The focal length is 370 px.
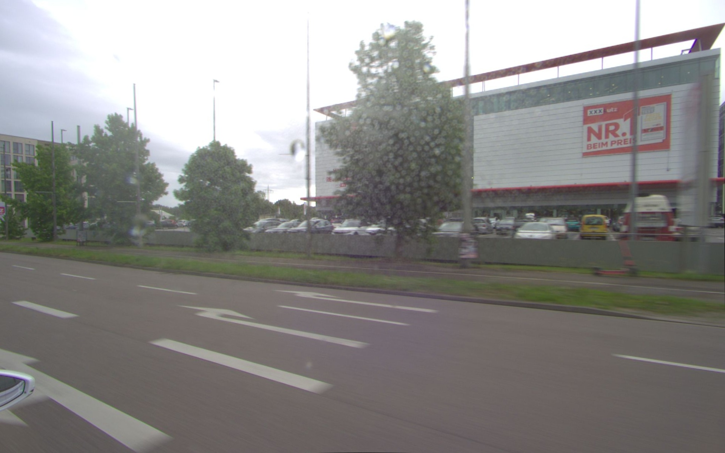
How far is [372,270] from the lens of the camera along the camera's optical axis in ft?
43.4

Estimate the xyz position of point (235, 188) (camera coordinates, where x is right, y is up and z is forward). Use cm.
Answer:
(-747, 253, 2178)

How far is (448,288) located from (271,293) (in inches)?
178

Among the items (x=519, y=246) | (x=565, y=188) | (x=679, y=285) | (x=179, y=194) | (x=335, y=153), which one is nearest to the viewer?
(x=679, y=285)

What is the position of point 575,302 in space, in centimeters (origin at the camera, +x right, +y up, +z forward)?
(443, -138, 772)

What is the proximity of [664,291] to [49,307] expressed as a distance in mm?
13488

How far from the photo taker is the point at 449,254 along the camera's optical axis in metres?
21.0

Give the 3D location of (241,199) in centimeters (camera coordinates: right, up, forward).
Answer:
(-755, 204, 2294)

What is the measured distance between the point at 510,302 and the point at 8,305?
10441 millimetres

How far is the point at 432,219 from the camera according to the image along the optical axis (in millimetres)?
16097

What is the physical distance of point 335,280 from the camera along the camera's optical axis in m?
10.9

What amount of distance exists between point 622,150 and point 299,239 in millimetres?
57962

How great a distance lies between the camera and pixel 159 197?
30242mm

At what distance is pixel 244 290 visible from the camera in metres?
10.1

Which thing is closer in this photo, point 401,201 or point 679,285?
point 679,285

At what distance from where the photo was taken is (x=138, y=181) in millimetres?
30036

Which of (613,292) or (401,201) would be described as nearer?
(613,292)

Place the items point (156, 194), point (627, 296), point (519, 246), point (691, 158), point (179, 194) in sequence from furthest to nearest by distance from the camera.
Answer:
1. point (156, 194)
2. point (179, 194)
3. point (519, 246)
4. point (691, 158)
5. point (627, 296)

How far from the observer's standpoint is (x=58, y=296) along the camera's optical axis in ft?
29.0

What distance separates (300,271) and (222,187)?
12757mm

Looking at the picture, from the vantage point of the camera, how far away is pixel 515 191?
2520 inches

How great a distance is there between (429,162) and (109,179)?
25662 millimetres

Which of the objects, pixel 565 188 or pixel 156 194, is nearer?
pixel 156 194
